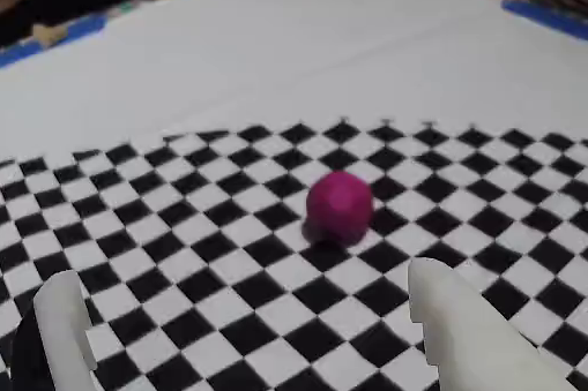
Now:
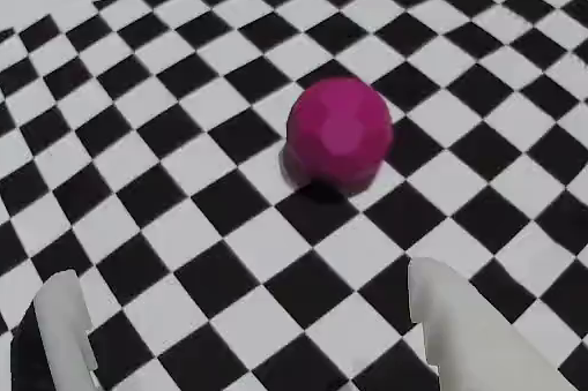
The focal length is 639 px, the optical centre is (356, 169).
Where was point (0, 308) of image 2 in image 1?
[99, 309]
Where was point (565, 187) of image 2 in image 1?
[494, 239]
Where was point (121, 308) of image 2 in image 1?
[190, 309]
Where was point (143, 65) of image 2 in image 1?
[205, 176]
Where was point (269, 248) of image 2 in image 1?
[294, 274]
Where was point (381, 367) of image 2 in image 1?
[368, 335]
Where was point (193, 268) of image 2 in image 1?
[243, 284]
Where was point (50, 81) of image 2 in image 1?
[134, 183]
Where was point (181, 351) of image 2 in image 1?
[235, 328]
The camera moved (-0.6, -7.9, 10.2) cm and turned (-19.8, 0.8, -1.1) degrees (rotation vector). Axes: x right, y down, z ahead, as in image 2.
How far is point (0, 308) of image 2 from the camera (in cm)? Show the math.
In image 1: (99, 309)
Lens distortion: too large to triangulate
Depth: about 17.8 cm
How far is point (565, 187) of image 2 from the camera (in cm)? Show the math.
In image 1: (494, 239)
Lens distortion: too large to triangulate
Depth: about 21.2 cm
